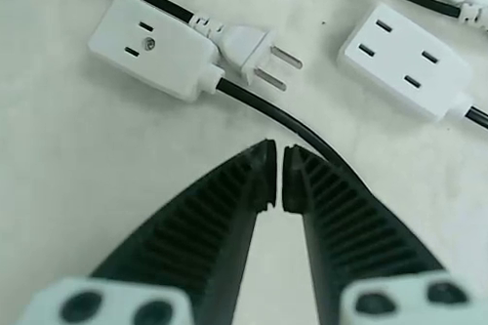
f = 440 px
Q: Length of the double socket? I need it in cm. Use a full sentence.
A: The span of the double socket along its longest direction is 5.7 cm.
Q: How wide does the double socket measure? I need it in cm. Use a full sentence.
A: The double socket has a width of 3.0 cm.
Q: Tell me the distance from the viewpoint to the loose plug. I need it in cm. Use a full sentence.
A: Measured from the camera, the loose plug is 19.2 cm away.
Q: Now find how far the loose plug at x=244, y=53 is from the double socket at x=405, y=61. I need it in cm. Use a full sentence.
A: As the crow flies, the double socket to the loose plug is 6.9 cm.
